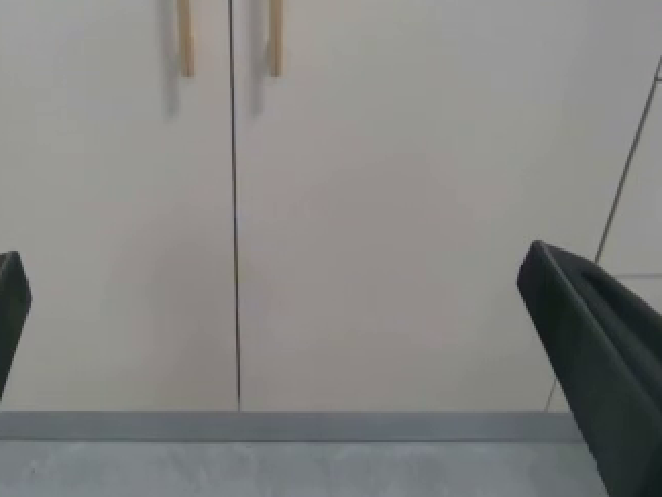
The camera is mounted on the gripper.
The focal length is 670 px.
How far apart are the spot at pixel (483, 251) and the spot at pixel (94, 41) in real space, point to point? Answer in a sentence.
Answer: My estimate is 48.9 cm.
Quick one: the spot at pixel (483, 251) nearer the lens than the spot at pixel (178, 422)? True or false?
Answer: True.
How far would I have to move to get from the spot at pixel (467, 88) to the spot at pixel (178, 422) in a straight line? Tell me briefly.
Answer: Straight line: 60.9 cm.
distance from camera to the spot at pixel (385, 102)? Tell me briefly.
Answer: 69.6 cm, roughly.
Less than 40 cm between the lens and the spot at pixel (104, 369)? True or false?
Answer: False.
